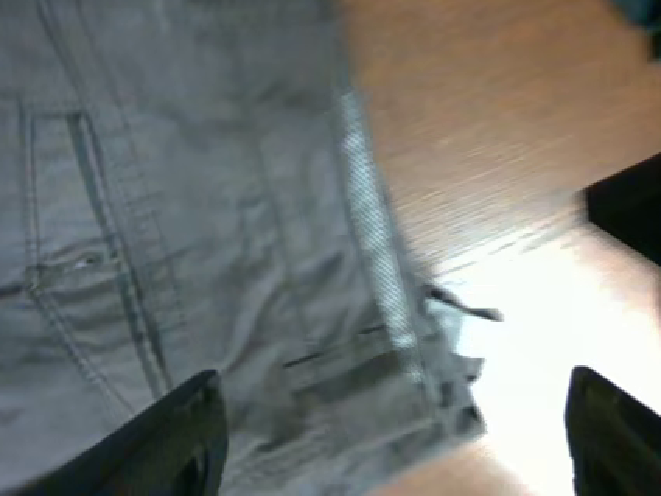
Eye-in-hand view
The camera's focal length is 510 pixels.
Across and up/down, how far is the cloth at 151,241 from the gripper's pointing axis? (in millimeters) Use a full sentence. To line the gripper up with the cloth at 151,241 in its own frame, it should move 113 millimetres to the left and 39 millimetres down.
